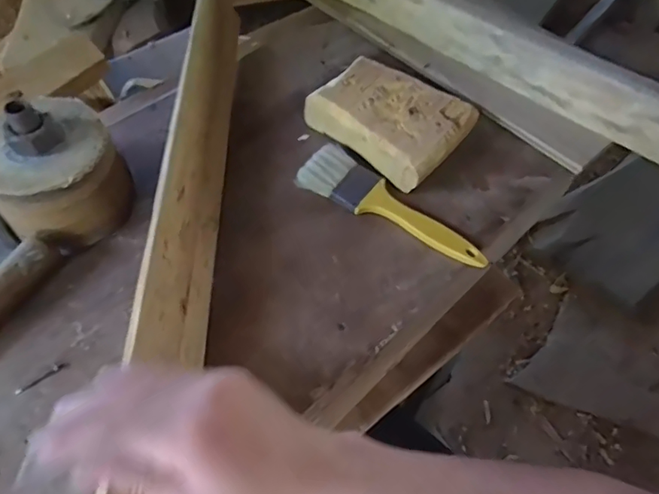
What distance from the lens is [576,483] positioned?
362 millimetres

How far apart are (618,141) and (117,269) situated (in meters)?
0.459

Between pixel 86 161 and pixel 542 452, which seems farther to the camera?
pixel 542 452

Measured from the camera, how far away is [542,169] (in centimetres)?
48.8

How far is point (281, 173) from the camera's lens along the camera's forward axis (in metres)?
0.470

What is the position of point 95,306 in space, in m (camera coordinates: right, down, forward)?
(-0.180, 0.046, 0.405)

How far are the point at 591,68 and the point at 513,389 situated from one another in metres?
0.822

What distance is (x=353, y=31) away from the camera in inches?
23.42

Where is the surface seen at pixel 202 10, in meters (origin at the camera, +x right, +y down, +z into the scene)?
(-0.130, -0.242, 0.539)

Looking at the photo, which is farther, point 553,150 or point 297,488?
point 553,150

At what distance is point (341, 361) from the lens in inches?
15.25

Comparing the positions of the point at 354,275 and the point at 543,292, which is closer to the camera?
the point at 354,275

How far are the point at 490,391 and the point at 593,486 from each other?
79.6 centimetres

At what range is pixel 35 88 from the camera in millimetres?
589

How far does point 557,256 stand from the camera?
1.262 m

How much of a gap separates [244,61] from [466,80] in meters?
0.244

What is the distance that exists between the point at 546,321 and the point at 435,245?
90.9 cm

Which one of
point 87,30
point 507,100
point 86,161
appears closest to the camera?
point 86,161

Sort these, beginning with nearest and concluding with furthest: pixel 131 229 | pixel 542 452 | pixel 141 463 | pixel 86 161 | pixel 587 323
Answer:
pixel 141 463, pixel 86 161, pixel 131 229, pixel 542 452, pixel 587 323

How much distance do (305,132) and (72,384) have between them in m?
0.297

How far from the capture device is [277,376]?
37.6 centimetres

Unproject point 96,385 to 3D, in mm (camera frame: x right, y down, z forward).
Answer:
(-137, 82, 310)

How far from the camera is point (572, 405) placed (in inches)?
43.28
